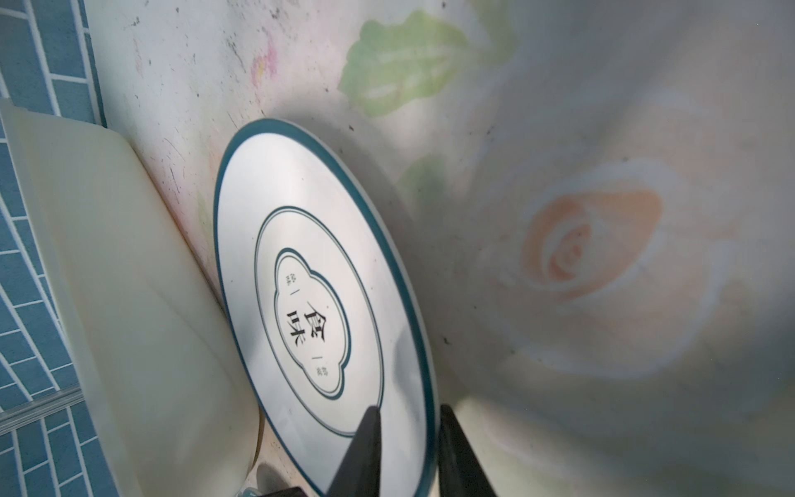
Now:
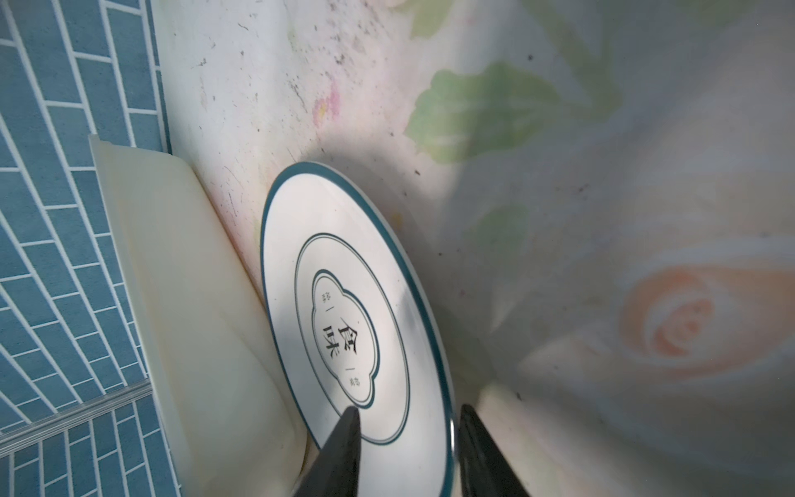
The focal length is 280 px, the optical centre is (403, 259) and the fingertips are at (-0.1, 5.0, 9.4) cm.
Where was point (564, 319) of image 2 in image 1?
[479, 259]
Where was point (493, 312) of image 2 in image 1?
[422, 261]
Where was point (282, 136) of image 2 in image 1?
[222, 100]
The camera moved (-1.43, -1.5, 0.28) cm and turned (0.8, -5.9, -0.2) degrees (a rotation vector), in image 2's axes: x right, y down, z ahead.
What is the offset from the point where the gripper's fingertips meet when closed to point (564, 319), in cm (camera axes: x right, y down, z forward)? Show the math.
Match in image 1: (479, 259)
Lens distortion: small
Without the rotation = (479, 259) rotated by (-0.8, 5.9, 0.2) degrees = (511, 263)
Shift in y = 263 - 319 = -56 px
Pixels from centre = 263 - 259 = 4 px
Depth = (focal length * move down - pixels from centre * move ahead) / shift = (280 * (-1.5) - 4 * 0.28) / (-56) = (-420 - 1.12) / (-56) = -421.12 / (-56) = 7.5 cm
Right of the camera = (x - centre x) * depth / focal length = (564 - 403) * 7.5 / 280 = 4.3 cm
Down from the camera = (y - centre y) * depth / focal length = (319 - 259) * 7.5 / 280 = 1.6 cm
From the fingertips = (right, down, depth) - fingertips = (4.3, 1.6, 7.5) - (-0.1, 5.0, 9.4) = (4.4, -3.4, -1.9) cm
Between the fingers? no
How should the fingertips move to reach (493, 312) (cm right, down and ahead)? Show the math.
Match in image 1: (422, 261)
Lens distortion: small
Without the rotation = (422, 261) rotated by (-0.8, 5.9, 0.2) degrees = (451, 265)
Shift in y = 265 - 312 = -47 px
Pixels from centre = 265 - 259 = 6 px
Depth = (focal length * move down - pixels from centre * move ahead) / shift = (280 * (-1.5) - 6 * 0.28) / (-47) = (-420 - 1.68) / (-47) = -421.68 / (-47) = 9.0 cm
Right of the camera = (x - centre x) * depth / focal length = (493 - 403) * 9.0 / 280 = 2.9 cm
Down from the camera = (y - centre y) * depth / focal length = (312 - 259) * 9.0 / 280 = 1.7 cm
From the fingertips = (right, down, depth) - fingertips = (2.9, 1.7, 9.0) - (-0.1, 5.0, 9.4) = (3.0, -3.3, -0.4) cm
Between the fingers? no
